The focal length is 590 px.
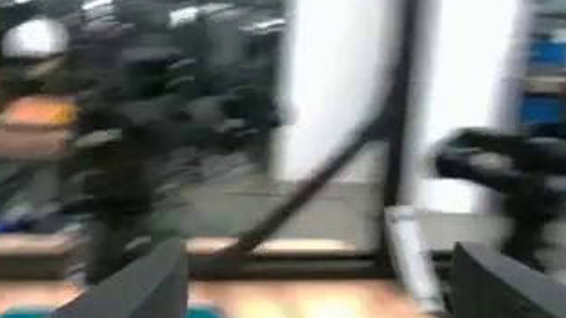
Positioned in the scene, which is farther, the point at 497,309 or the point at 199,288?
the point at 199,288

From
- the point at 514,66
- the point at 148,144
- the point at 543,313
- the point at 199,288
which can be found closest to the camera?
the point at 543,313

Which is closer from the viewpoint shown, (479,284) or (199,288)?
(479,284)

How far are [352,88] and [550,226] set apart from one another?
11.476ft

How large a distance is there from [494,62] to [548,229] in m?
3.60

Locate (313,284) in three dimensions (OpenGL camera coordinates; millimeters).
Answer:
(42, -172, -805)

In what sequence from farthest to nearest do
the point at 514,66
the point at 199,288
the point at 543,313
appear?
the point at 514,66, the point at 199,288, the point at 543,313

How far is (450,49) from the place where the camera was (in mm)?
4195

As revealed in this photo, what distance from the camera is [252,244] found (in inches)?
30.94

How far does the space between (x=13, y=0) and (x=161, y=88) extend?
3.75 meters

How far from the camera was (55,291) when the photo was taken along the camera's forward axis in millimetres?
698

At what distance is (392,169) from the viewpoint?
0.82 m

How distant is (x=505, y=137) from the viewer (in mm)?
956

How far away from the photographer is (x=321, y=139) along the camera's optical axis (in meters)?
4.37

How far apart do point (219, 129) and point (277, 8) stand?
12.150 feet

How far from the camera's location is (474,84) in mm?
4248

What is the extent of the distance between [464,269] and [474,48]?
4394 millimetres

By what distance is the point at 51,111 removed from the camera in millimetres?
2398

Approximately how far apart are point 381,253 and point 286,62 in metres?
3.46

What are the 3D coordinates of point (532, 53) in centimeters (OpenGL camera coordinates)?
(190.8, 80.8, -454.2)

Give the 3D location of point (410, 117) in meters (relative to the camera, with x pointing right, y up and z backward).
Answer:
(0.173, 0.057, -0.807)

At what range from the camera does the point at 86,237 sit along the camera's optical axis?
0.78 m

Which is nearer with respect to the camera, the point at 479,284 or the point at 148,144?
the point at 479,284
